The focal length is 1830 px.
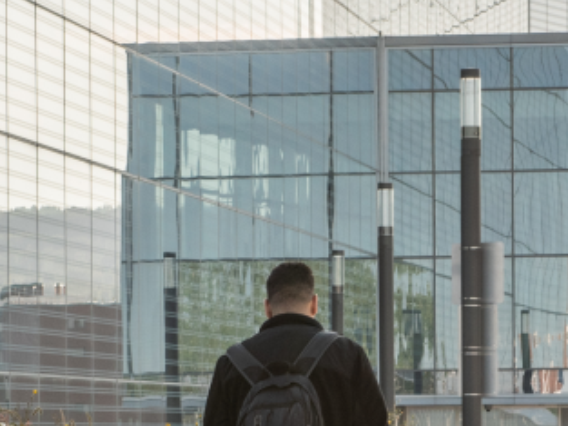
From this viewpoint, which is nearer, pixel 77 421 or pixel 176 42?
pixel 77 421

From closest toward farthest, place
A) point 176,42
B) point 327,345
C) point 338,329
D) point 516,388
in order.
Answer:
point 327,345, point 338,329, point 176,42, point 516,388

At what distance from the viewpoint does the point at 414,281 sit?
33835mm

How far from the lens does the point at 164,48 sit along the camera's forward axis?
25279 millimetres

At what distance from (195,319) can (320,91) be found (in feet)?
20.8

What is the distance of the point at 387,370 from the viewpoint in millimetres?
16789

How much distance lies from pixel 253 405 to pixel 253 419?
45 mm

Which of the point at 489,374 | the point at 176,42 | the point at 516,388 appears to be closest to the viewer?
the point at 489,374

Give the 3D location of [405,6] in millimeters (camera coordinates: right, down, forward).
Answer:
(2447, -4155, 36770)

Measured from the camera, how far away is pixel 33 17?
20.3 metres

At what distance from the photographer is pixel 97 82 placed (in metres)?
22.3

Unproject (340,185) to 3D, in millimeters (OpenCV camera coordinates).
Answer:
(1014, -488, 32857)

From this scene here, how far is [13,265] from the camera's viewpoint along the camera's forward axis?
63.4 ft

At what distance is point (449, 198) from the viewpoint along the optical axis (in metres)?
34.5

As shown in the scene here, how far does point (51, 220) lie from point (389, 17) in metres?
16.5

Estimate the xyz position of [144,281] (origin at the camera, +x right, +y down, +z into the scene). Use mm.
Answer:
(-1923, 954, 25397)

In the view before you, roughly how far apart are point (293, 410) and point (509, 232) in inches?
1111

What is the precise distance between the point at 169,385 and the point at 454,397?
27.5ft

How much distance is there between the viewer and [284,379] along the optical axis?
5686mm

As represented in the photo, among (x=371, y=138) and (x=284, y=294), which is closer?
(x=284, y=294)

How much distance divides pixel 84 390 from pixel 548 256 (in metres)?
13.7

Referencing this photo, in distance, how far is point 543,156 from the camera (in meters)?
33.4

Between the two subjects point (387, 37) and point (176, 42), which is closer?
point (176, 42)
